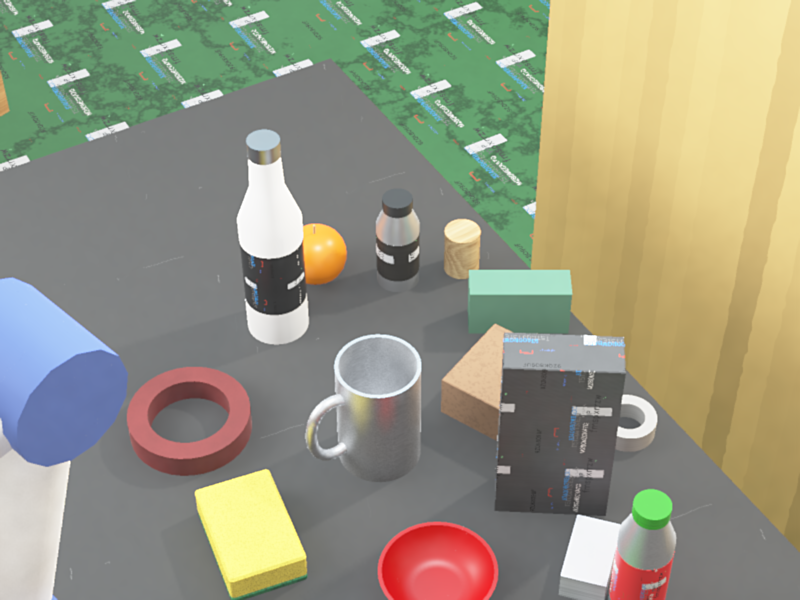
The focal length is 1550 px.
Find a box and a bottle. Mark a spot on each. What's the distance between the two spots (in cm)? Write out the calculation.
Box: at (558, 422), depth ≈ 128.9 cm
Bottle: at (644, 550), depth ≈ 122.2 cm
Difference in the image plane ≈ 11.3 cm
Depth difference = 128.9 − 122.2 = 6.7 cm
Total distance = √(difference in the image plane² + depth difference²) = √(11.3² + 6.7²) = 13.1 cm
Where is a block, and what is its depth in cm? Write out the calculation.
Pixel: (589, 559)
Edge pixels: (567, 554), (612, 565)
Span in pixels = √((612 − 567)² + (565 − 554)²) = 46 px
Physical span ≈ 3.9 cm
Depth = focal length × physical span / span in pixels = 1550 × 3.9 / 46 = 131.4 cm
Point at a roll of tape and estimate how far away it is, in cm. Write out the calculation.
Pixel: (192, 452)
Edge pixels: (129, 430), (250, 412)
Span in pixels = √((250 − 129)² + (430 − 412)²) = 122 px
Physical span ≈ 11.1 cm
Depth = focal length × physical span / span in pixels = 1550 × 11.1 / 122 = 141.0 cm
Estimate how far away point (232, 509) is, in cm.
134.0
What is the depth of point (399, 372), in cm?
139.8
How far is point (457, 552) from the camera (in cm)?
133.2
